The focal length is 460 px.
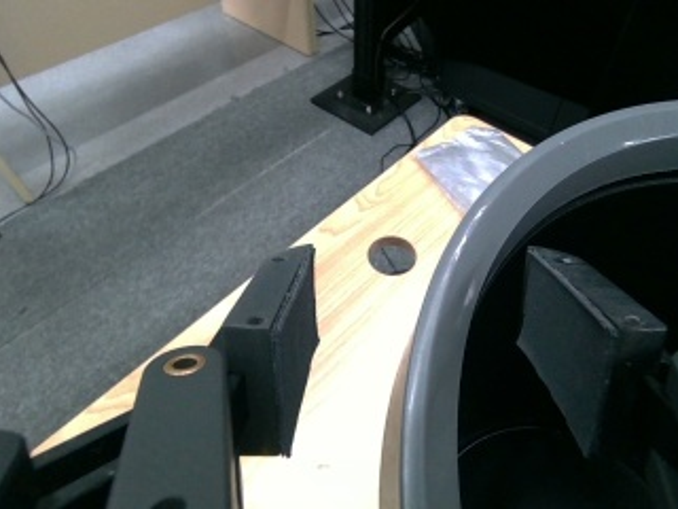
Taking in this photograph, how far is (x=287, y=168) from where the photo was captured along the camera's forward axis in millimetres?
1517

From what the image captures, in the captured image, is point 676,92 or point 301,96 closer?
point 676,92

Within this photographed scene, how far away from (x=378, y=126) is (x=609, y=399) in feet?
5.28

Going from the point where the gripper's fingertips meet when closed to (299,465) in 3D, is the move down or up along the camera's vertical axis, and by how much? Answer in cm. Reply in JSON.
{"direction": "down", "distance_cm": 15.2}

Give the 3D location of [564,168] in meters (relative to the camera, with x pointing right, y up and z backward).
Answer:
(0.061, 0.023, -0.120)

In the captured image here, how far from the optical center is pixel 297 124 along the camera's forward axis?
1.65m

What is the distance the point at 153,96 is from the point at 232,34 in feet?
1.67

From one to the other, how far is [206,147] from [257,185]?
27.0 cm

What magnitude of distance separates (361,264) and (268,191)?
104.1cm

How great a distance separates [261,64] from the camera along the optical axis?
190.7cm

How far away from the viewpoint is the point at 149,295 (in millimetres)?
1245

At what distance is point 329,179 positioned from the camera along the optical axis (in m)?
1.48

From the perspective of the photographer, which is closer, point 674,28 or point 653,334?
point 653,334

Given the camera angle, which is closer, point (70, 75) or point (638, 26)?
point (638, 26)

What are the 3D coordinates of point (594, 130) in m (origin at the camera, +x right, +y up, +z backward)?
(0.076, 0.037, -0.130)

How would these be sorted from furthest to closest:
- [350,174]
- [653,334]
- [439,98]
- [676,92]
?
[439,98], [350,174], [676,92], [653,334]

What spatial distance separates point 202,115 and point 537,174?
1.75 meters

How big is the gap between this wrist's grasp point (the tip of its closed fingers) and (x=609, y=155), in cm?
7.2

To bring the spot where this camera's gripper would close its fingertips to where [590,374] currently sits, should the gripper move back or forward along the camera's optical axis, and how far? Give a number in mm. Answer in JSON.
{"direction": "back", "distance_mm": 39}

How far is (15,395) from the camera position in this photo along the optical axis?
1.10 m

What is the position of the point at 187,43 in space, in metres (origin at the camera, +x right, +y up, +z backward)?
(-0.644, 0.905, -2.027)

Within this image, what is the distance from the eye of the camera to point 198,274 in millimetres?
1277

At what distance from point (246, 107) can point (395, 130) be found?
55.9cm

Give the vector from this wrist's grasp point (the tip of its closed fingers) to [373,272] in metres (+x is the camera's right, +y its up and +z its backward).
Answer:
(0.016, -0.010, -0.341)

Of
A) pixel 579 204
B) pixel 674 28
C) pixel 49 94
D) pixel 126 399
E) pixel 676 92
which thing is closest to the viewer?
pixel 579 204

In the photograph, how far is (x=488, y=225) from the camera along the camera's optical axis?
0.335 feet

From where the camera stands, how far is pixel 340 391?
1.258 feet
